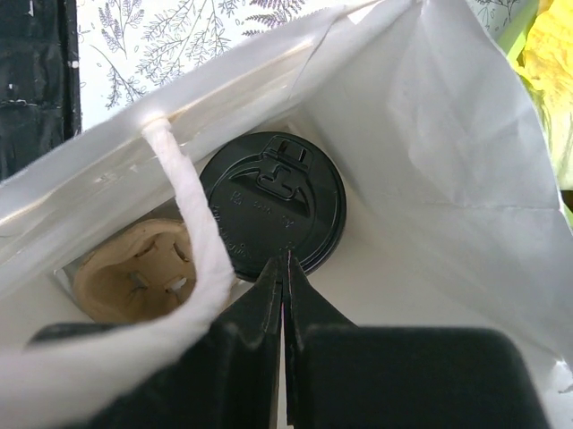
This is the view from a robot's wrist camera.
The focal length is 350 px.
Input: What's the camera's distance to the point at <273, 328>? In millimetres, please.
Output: 77 mm.
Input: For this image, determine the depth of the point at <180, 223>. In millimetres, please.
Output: 265 mm.
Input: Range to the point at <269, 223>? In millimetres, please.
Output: 193 mm.
